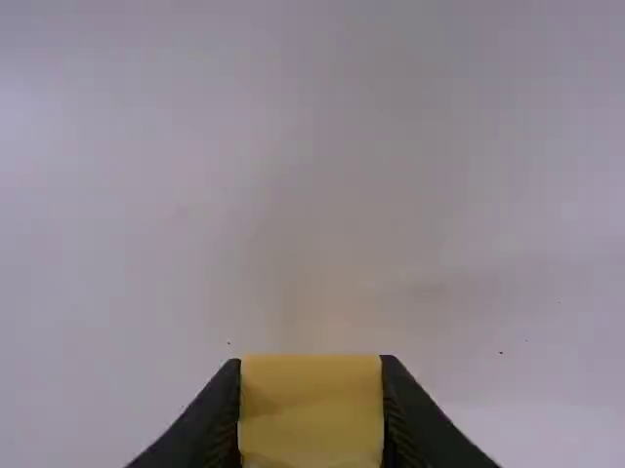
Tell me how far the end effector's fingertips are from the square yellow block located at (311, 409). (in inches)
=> 0.5 inches
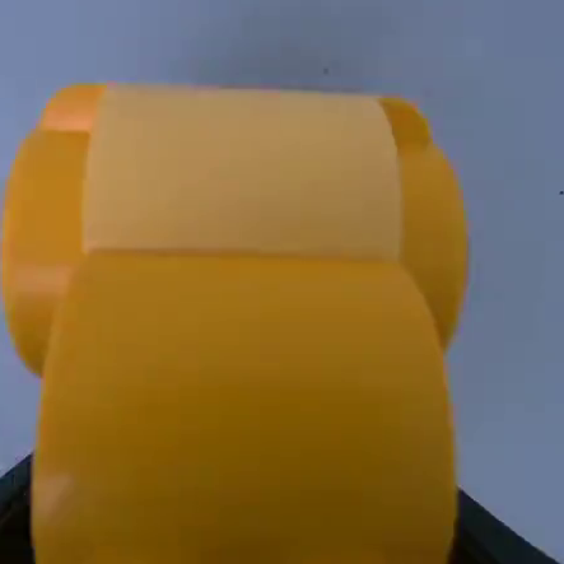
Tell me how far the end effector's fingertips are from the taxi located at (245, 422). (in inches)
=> 1.7 inches
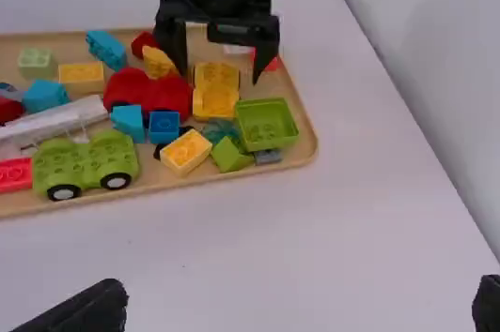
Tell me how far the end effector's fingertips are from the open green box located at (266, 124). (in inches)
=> 14.2 inches
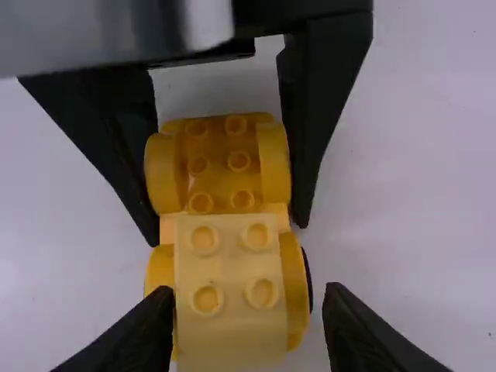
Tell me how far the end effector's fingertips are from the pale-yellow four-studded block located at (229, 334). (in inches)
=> 0.5 inches
